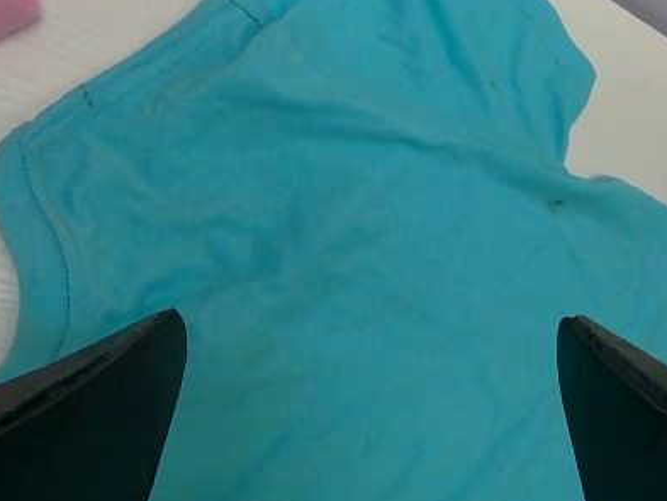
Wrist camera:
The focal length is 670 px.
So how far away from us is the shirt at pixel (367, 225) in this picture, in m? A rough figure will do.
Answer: 0.31 m
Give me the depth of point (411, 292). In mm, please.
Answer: 319 mm
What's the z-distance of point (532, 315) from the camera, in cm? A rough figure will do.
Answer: 35 cm
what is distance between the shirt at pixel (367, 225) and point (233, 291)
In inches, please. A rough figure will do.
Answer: 3 in
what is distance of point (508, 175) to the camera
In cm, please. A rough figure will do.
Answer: 35 cm
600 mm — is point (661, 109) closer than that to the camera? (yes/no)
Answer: yes
